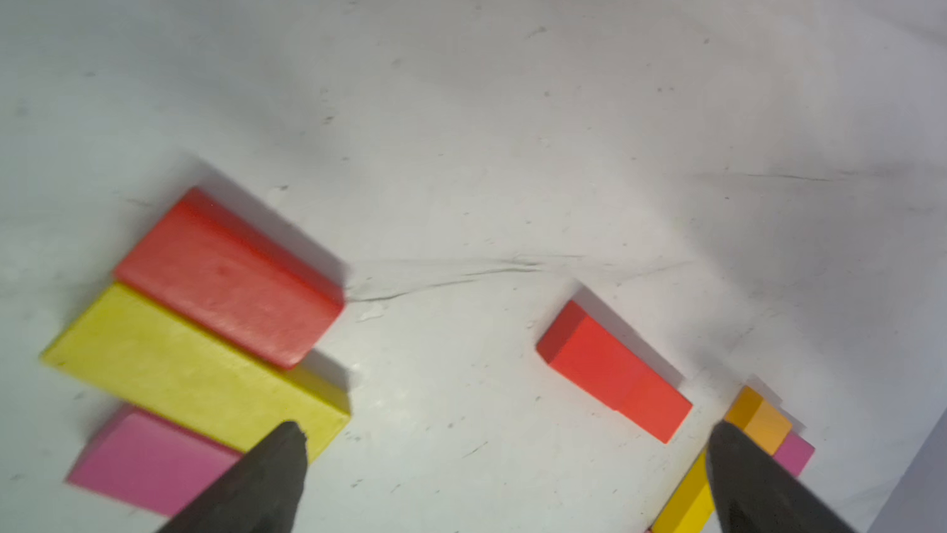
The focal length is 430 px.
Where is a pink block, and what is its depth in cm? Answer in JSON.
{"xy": [145, 462], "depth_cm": 13.8}
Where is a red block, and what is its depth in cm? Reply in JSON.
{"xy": [204, 265], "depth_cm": 13.1}
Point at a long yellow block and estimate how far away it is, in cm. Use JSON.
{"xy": [687, 512], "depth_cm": 29.4}
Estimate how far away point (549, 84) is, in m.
0.18
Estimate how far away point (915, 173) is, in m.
0.33
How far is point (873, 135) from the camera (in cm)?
29.2
